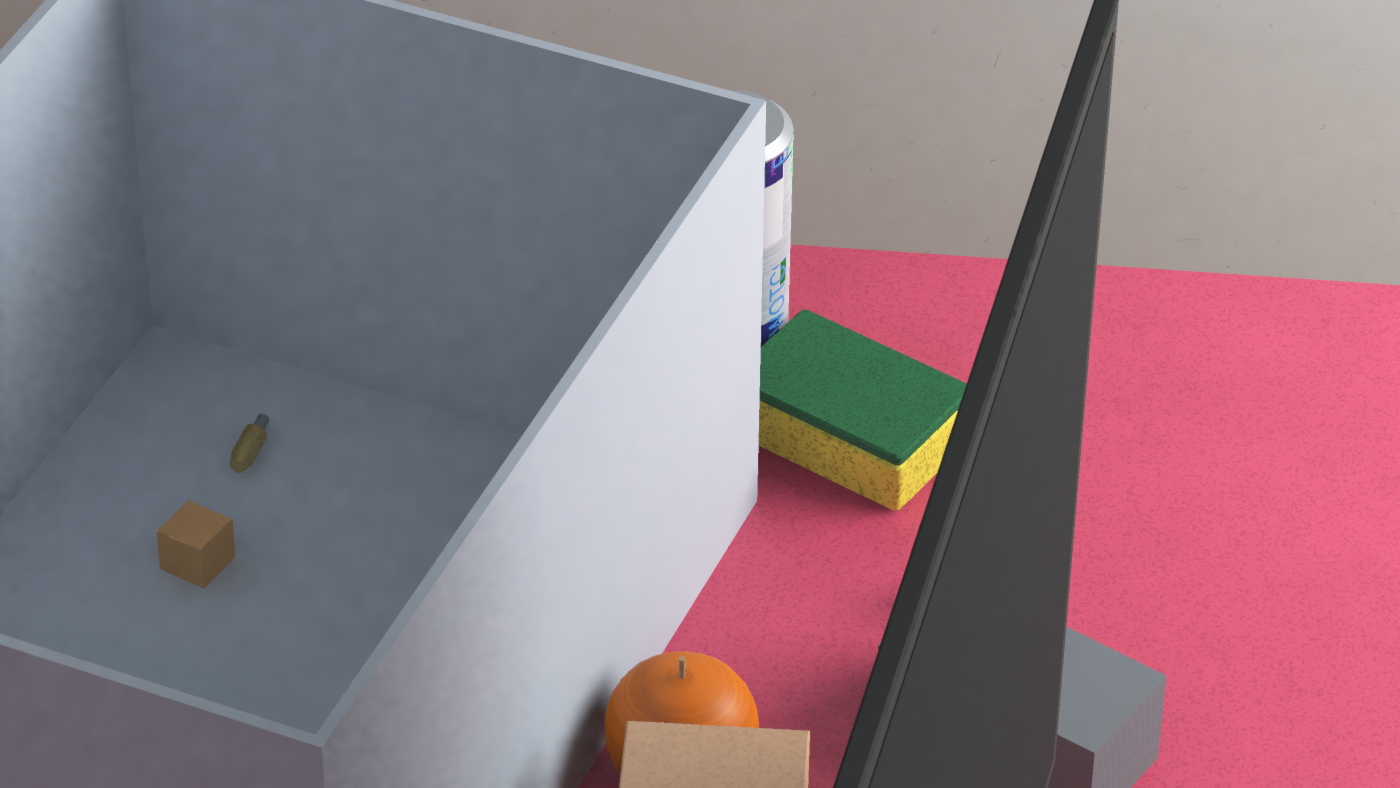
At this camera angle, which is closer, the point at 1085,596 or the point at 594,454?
the point at 594,454

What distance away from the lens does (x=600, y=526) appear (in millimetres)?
1844

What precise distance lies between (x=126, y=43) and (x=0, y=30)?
0.462 m

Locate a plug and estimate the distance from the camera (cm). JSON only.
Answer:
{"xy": [249, 444], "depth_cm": 204.6}

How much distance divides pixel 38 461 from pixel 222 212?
136 millimetres

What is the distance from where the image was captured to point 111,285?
6.787 ft

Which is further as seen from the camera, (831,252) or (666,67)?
(666,67)

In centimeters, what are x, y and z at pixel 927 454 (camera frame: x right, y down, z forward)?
(9.9, 2.6, 203.6)

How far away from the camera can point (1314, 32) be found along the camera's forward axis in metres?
2.380

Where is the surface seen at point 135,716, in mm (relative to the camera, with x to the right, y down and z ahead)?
(-199, 114, 1650)

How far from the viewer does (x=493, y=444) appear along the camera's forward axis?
6.767ft

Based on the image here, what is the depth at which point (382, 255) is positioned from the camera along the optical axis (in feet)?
6.673

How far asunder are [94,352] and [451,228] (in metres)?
0.182

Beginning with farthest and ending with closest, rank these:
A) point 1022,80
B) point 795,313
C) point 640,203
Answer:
point 1022,80
point 795,313
point 640,203

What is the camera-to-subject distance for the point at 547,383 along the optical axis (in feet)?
6.698

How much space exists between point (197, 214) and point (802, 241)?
518mm

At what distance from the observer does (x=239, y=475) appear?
2.046m

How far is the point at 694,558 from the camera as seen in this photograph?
6.483 feet
